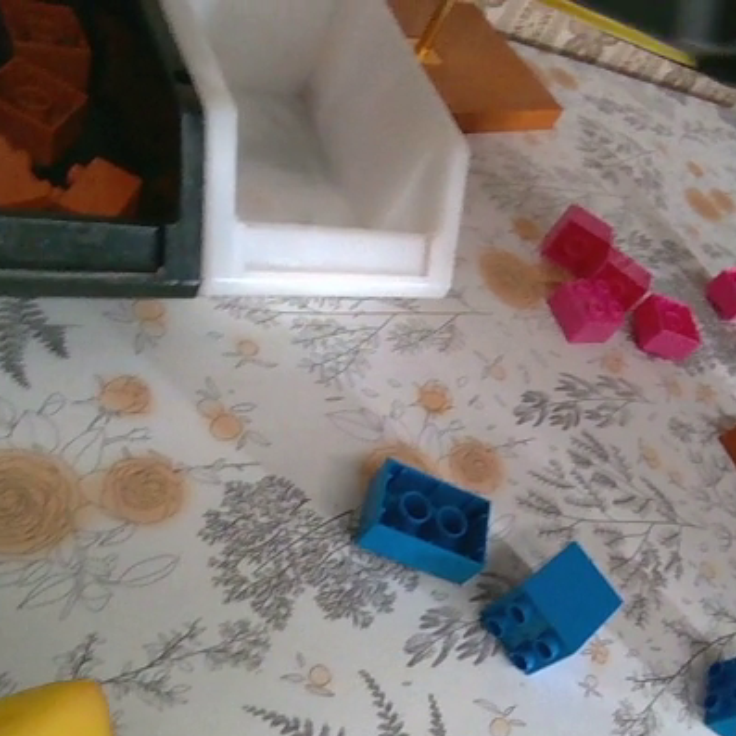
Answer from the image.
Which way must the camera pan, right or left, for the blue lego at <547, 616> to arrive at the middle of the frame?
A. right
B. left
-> A. right
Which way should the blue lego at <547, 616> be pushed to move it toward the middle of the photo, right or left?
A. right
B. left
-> B. left
